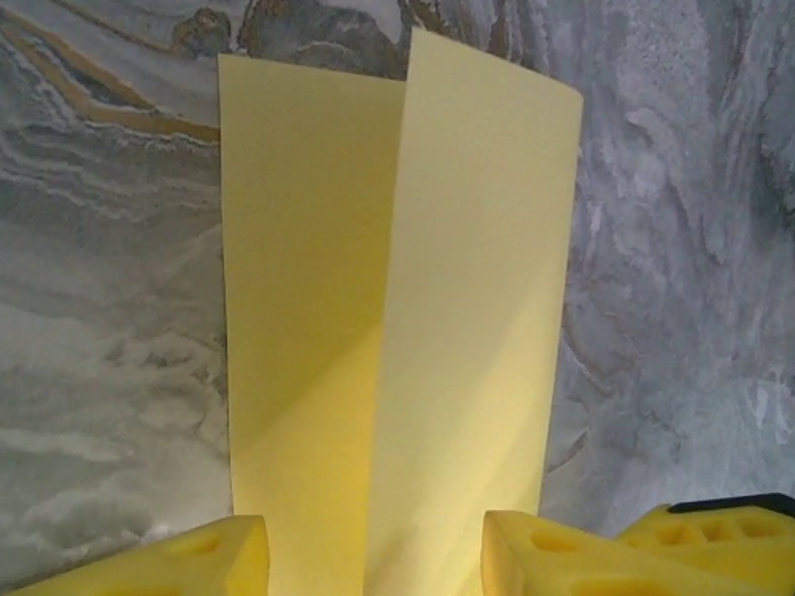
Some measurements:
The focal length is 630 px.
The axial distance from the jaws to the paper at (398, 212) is 2.2 cm.
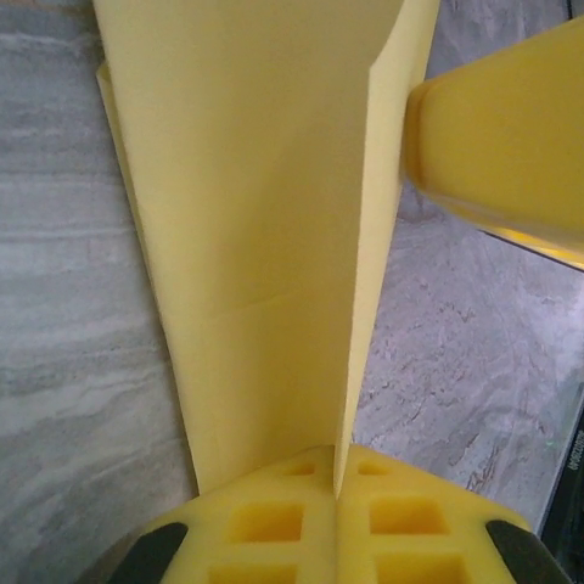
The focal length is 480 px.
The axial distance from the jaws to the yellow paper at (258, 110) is 0.7 cm.
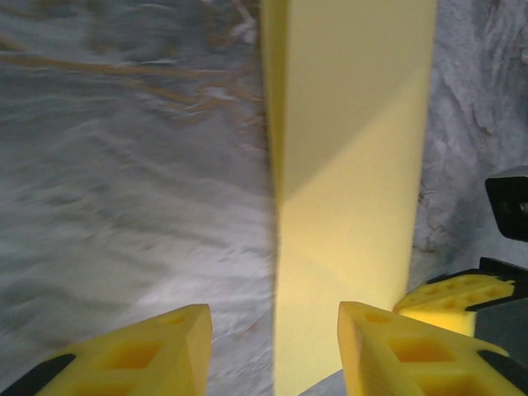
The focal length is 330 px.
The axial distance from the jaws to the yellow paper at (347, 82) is 7.2 cm.
